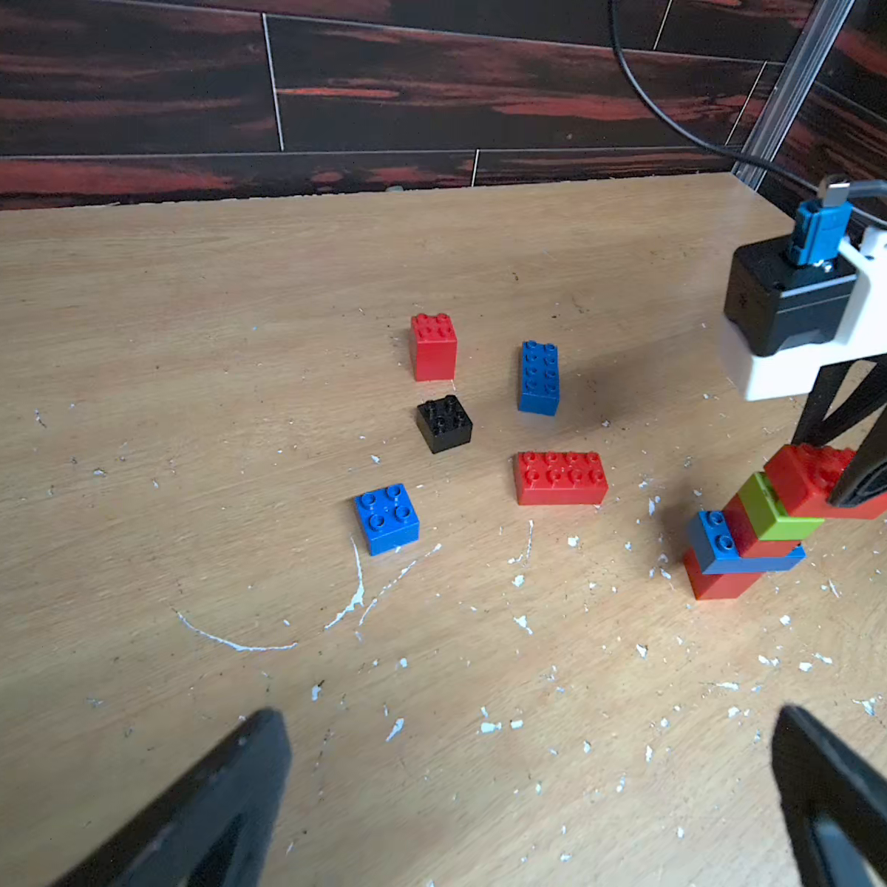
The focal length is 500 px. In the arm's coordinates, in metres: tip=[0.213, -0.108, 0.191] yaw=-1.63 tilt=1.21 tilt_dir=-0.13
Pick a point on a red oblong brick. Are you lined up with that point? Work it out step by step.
Red oblong brick: at (559, 477)
Going straight down, the gripper lands at: (438, 843)
Offset right in the picture ≈ 0.063 m
Offset up in the picture ≈ 0.192 m
Picture right, in the arm's axes = (cos(yaw), sin(yaw)) = (cos(-1.63), sin(-1.63)) = (-0.059, -0.998)
Picture up, in the arm's axes = (-sin(yaw), cos(yaw)) = (0.998, -0.059)
Move = offset right · picture right + offset up · picture up = 0.063 · (-0.059, -0.998) + 0.192 · (0.998, -0.059) = (0.188, -0.074) m
Goal = tip + move = (0.213, -0.108) + (0.188, -0.074) = (0.401, -0.182) m
Length of the move = √(0.188² + (-0.074)²) = 0.202 m
Lined up (within 0.02 m)? 0.202 ≥ 0.02, so no
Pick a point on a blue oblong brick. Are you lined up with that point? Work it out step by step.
Blue oblong brick: at (538, 378)
Going straight down, the gripper lands at: (438, 843)
Offset right in the picture ≈ 0.050 m
Offset up in the picture ≈ 0.286 m
Picture right, in the arm's axes = (cos(yaw), sin(yaw)) = (cos(-1.63), sin(-1.63)) = (-0.059, -0.998)
Picture up, in the arm's axes = (-sin(yaw), cos(yaw)) = (0.998, -0.059)
Move = offset right · picture right + offset up · picture up = 0.050 · (-0.059, -0.998) + 0.286 · (0.998, -0.059) = (0.282, -0.067) m
Goal = tip + move = (0.213, -0.108) + (0.282, -0.067) = (0.495, -0.175) m
Length of the move = √(0.282² + (-0.067)²) = 0.290 m
Lined up (within 0.02 m)? 0.290 ≥ 0.02, so no
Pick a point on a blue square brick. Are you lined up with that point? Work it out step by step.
Blue square brick: at (389, 520)
Going straight down, the gripper lands at: (438, 843)
Offset right in the picture ≈ -0.048 m
Offset up in the picture ≈ 0.146 m
Picture right, in the arm's axes = (cos(yaw), sin(yaw)) = (cos(-1.63), sin(-1.63)) = (-0.059, -0.998)
Picture up, in the arm's axes = (-sin(yaw), cos(yaw)) = (0.998, -0.059)
Move = offset right · picture right + offset up · picture up = -0.048 · (-0.059, -0.998) + 0.146 · (0.998, -0.059) = (0.149, 0.039) m
Goal = tip + move = (0.213, -0.108) + (0.149, 0.039) = (0.362, -0.069) m
Length of the move = √(0.149² + 0.039²) = 0.154 m
Lined up (within 0.02 m)? 0.154 ≥ 0.02, so no
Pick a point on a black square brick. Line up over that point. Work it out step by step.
Black square brick: at (446, 423)
Going straight down, the gripper lands at: (438, 843)
Offset right in the picture ≈ -0.020 m
Offset up in the picture ≈ 0.226 m
Picture right, in the arm's axes = (cos(yaw), sin(yaw)) = (cos(-1.63), sin(-1.63)) = (-0.059, -0.998)
Picture up, in the arm's axes = (-sin(yaw), cos(yaw)) = (0.998, -0.059)
Move = offset right · picture right + offset up · picture up = -0.020 · (-0.059, -0.998) + 0.226 · (0.998, -0.059) = (0.227, 0.007) m
Goal = tip + move = (0.213, -0.108) + (0.227, 0.007) = (0.440, -0.101) m
Length of the move = √(0.227² + 0.007²) = 0.227 m
Lined up before moving (within 0.02 m)? 0.227 ≥ 0.02, so no
